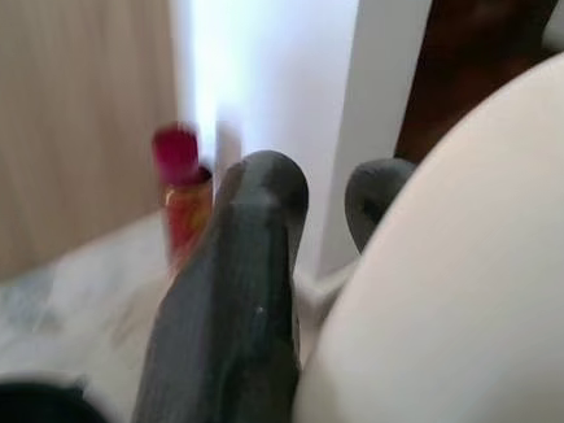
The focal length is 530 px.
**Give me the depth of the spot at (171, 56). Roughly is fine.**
Approximately 101cm.

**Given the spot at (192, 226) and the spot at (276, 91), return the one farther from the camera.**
The spot at (192, 226).

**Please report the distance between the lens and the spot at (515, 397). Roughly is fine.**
Approximately 7cm.

